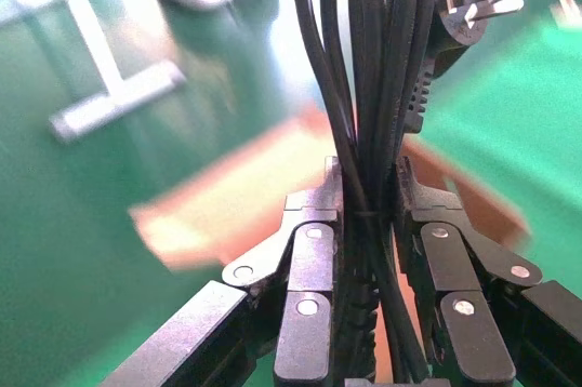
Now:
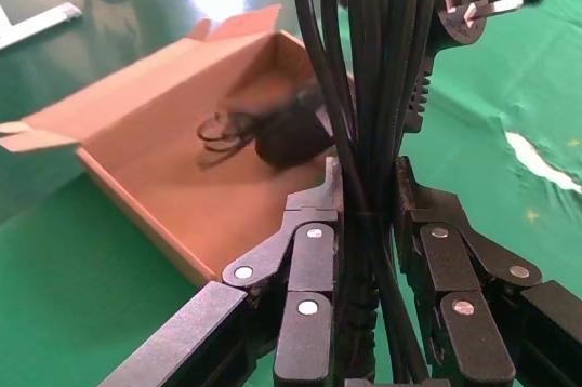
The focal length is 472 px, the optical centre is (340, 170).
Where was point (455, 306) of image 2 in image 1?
on the gripper
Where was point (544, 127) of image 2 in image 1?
out of view
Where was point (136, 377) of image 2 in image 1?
on the gripper
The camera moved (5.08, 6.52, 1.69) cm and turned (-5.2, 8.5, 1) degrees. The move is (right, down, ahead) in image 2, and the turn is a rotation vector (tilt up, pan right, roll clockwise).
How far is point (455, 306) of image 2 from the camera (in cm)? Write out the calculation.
Match in image 1: it moves with the camera, so can't triangulate
Estimated depth ≈ 10.0 cm
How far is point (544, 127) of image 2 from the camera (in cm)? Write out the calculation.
Match in image 1: out of view, so can't triangulate
Estimated depth ≈ 56.3 cm
